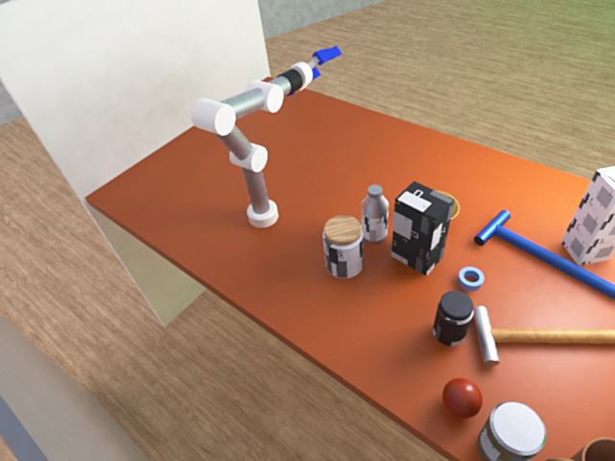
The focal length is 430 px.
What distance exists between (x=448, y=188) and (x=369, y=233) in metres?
0.28

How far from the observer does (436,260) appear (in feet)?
3.07

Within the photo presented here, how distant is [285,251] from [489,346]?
0.47 m

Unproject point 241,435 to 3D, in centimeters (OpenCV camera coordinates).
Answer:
(-21.6, 67.3, 142.3)

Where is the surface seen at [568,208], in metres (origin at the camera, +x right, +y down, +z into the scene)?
(0.615, -0.051, 1.022)

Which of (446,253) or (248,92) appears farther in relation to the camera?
(446,253)

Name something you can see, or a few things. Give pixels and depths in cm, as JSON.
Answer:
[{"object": "box", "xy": [421, 227], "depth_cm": 84.6}, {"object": "hammer", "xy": [530, 336], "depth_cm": 79.1}, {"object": "can", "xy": [511, 433], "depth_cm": 60.6}, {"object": "bottle", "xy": [374, 216], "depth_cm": 93.5}]

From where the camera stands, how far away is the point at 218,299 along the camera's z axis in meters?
1.80

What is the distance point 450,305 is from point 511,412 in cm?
19.2

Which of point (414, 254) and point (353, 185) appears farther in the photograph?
point (353, 185)

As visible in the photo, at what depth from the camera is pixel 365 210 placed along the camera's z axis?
36.92 inches

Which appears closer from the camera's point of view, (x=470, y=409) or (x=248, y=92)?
(x=470, y=409)

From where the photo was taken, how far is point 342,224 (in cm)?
89.1

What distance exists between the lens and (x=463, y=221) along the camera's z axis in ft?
3.37

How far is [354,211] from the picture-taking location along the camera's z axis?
1.09 metres

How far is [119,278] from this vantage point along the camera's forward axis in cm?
193.4

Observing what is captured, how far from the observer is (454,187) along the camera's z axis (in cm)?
110.9

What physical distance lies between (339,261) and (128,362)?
114.0cm
